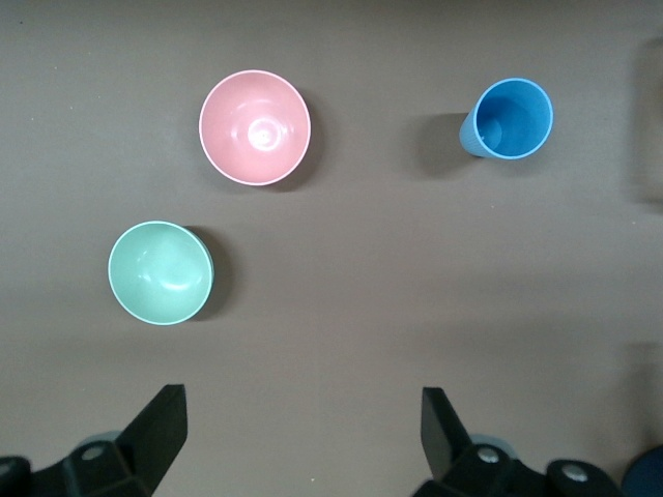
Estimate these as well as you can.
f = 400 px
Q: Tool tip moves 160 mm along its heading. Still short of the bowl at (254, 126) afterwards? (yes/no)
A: yes
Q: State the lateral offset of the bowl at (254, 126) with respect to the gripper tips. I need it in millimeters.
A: left by 90
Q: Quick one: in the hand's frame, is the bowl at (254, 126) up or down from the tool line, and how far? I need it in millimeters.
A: up by 178
